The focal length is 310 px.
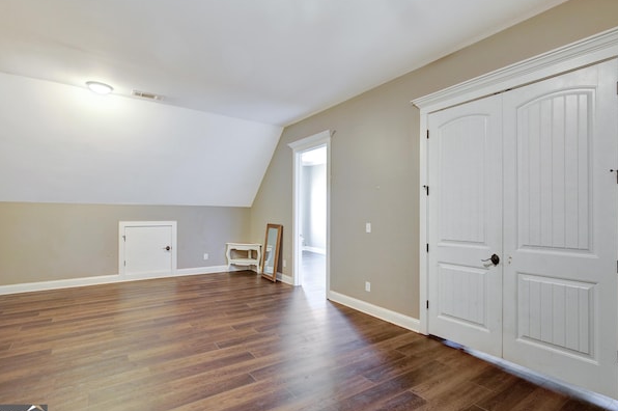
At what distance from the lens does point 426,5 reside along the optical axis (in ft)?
7.66

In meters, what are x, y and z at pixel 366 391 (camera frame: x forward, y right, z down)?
(2.22, 0.41, 1.33)

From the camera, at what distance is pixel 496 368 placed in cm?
256

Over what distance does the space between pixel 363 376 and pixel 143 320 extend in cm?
265

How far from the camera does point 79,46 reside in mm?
3004

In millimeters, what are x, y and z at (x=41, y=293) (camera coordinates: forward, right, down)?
(4772, -4023, 1322)

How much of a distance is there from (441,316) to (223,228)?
15.6 ft

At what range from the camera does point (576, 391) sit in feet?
7.34

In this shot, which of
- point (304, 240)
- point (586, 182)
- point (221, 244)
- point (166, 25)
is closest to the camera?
point (586, 182)

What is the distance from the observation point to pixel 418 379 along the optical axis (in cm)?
240

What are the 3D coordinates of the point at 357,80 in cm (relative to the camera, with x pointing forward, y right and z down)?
(368, 57, -147)

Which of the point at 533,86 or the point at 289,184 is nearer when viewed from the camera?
the point at 533,86

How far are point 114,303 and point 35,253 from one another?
1.80 metres

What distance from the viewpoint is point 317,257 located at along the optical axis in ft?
28.3

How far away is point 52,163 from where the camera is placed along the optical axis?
463 centimetres

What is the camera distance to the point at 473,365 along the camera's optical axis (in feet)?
8.56

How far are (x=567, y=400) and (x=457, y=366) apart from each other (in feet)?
2.33

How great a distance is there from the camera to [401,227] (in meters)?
3.49

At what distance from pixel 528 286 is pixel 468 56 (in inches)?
82.2

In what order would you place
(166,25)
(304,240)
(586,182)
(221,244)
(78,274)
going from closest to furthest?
1. (586,182)
2. (166,25)
3. (78,274)
4. (221,244)
5. (304,240)

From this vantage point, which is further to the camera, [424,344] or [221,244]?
[221,244]

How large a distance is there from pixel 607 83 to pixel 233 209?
599cm
